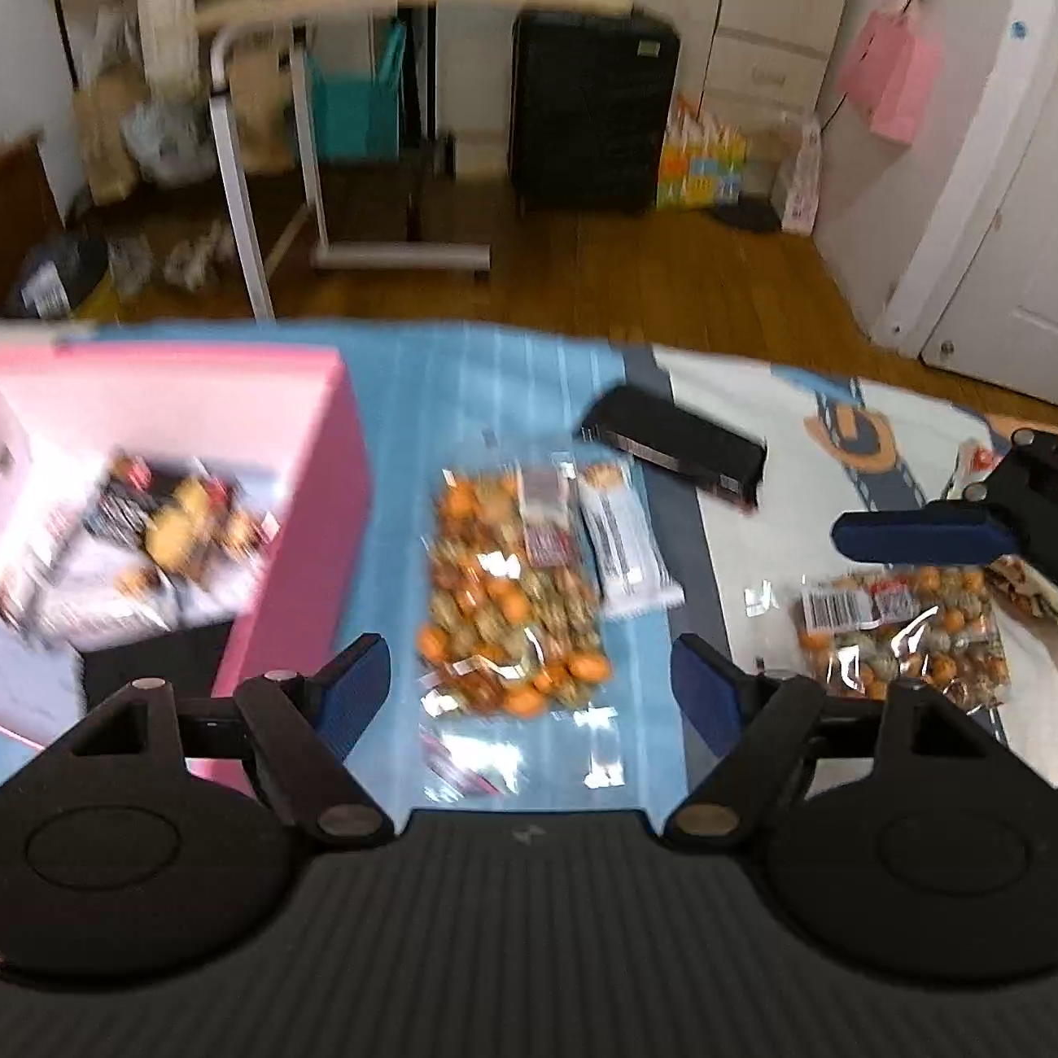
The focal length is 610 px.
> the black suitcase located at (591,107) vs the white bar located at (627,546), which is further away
The farther one is the black suitcase.
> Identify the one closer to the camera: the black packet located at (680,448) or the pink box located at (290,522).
I'd say the pink box.
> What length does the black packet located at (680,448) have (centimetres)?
It's 12.3 cm long.
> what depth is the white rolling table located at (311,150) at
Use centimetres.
Close to 96.0 cm.
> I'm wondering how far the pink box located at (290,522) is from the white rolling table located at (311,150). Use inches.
I get 41.2 in.
